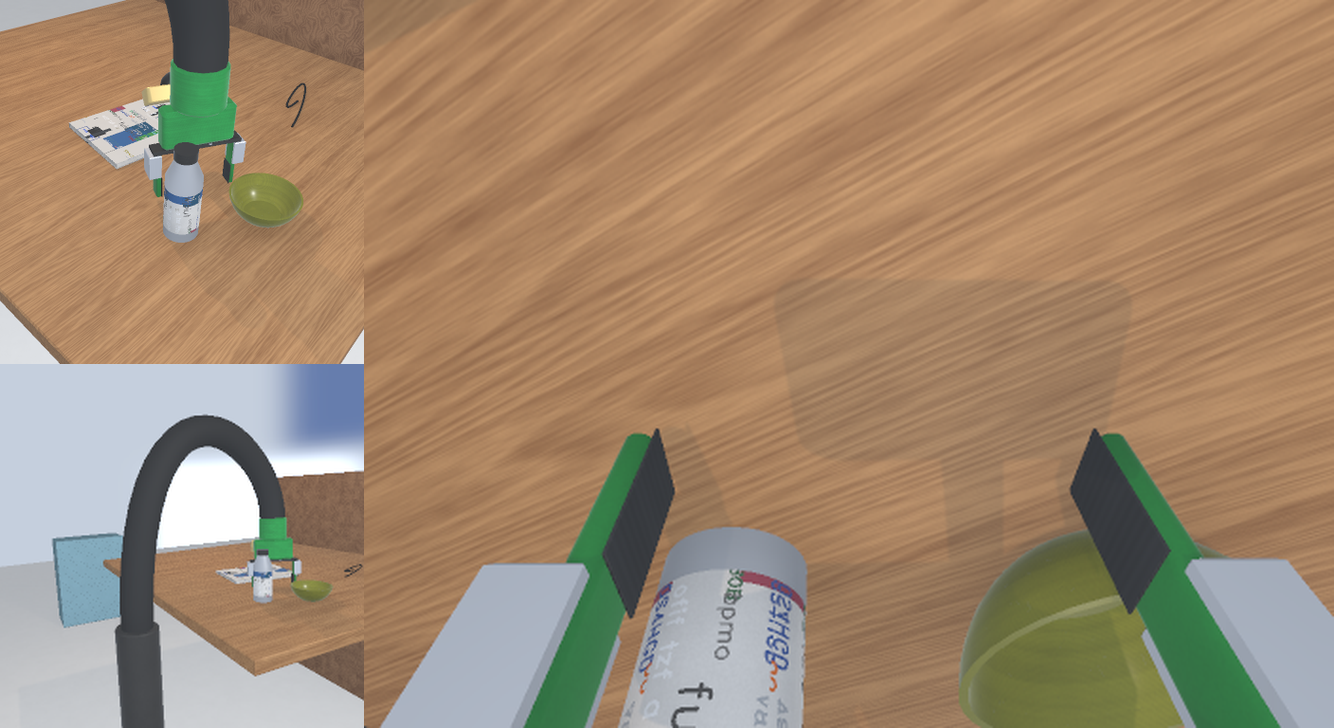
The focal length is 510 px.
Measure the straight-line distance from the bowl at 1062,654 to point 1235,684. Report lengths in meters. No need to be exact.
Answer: 0.13 meters
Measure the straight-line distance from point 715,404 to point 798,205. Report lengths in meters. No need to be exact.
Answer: 0.06 meters
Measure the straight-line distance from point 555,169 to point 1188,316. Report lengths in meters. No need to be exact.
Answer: 0.14 meters
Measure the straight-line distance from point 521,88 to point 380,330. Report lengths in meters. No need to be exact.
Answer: 0.07 meters
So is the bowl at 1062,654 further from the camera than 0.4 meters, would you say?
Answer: No
